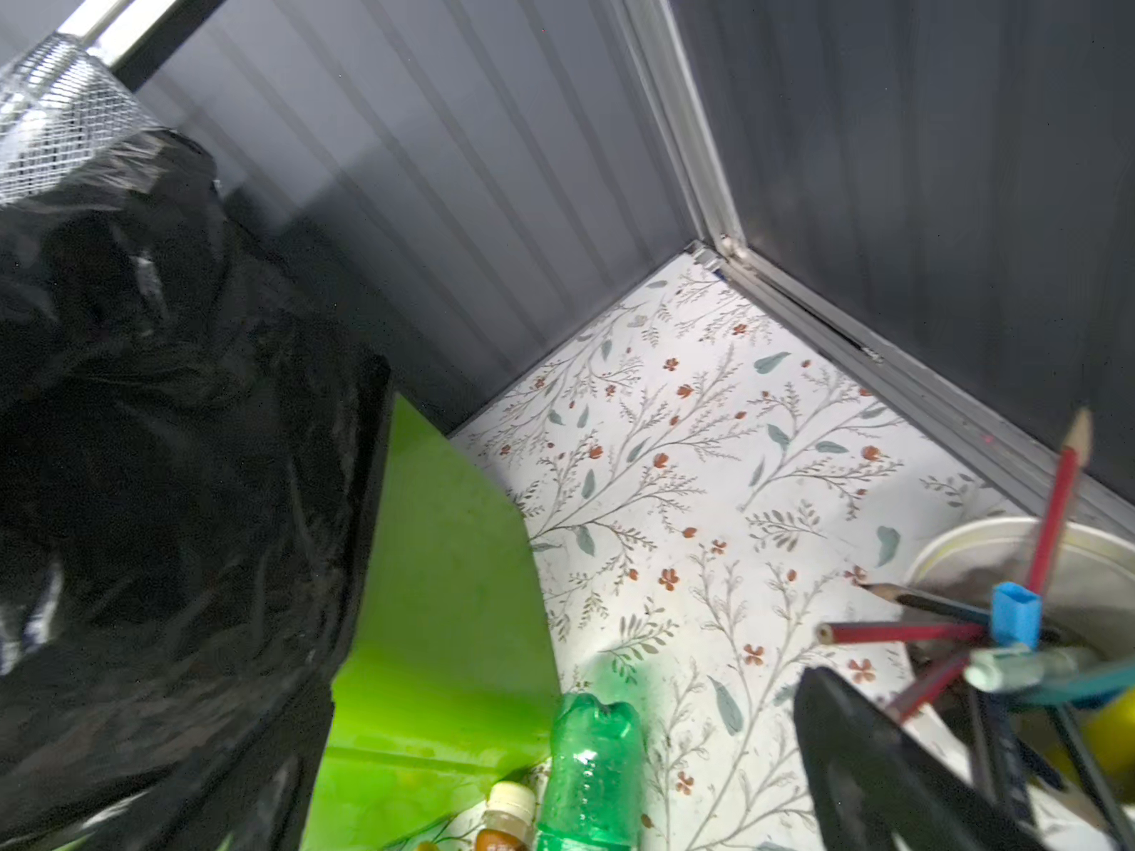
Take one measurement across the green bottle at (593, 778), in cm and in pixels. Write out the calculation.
True span: about 5.7 cm
Edge pixels: (552, 773), (642, 784)
Span in pixels = sqrt((642 - 552)^2 + (784 - 773)^2) = 91 px
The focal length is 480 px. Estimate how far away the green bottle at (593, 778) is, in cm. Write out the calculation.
Distance = focal length * true span / span in pixels = 480 * 5.7 / 91 = 30.1 cm
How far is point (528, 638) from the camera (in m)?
0.371
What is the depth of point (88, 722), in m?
0.154
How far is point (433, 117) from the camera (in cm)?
45.9
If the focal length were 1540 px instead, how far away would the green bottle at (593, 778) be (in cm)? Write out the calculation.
Distance = focal length * true span / span in pixels = 1540 * 5.7 / 91 = 96.5 cm
